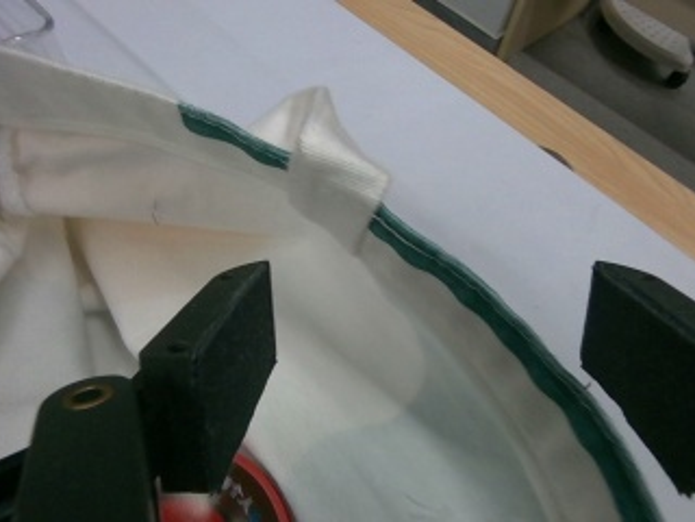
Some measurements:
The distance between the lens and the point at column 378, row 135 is 31.5 centimetres.
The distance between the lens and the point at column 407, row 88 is 34.6 centimetres.
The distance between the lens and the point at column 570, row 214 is 29.4 centimetres.
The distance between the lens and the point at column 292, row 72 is 34.0 centimetres.
